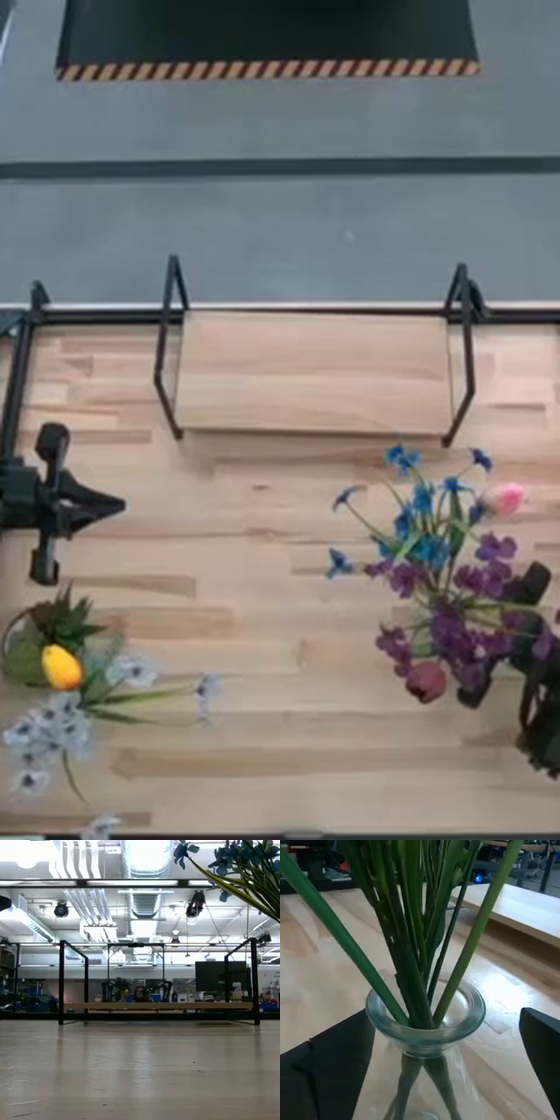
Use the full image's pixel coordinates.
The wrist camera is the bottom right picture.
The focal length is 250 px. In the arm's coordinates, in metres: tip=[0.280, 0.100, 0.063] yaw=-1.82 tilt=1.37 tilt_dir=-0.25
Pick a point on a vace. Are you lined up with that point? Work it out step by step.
Vace: pixel (425, 1019)
Going straight down, the gripper lands at: (454, 1020)
Error right in the image ≈ -0.013 m
Error up in the image ≈ -0.014 m
Image right, in the arm's axes = (cos(yaw), sin(yaw)) = (cos(-1.82), sin(-1.82)) = (-0.247, -0.969)
Image up, in the arm's axes = (-sin(yaw), cos(yaw)) = (0.969, -0.247)
Move = error right × image right + error up × image up = -0.013 × (-0.247, -0.969) + (-0.014) × (0.969, -0.247) = (-0.010, 0.016) m
Goal = tip + move = (0.280, 0.100) + (-0.010, 0.016) = (0.270, 0.116) m
Distance to move = √((-0.010)² + 0.016²) = 0.019 m
Lined up (within 0.02 m)? 0.019 < 0.02, so yes
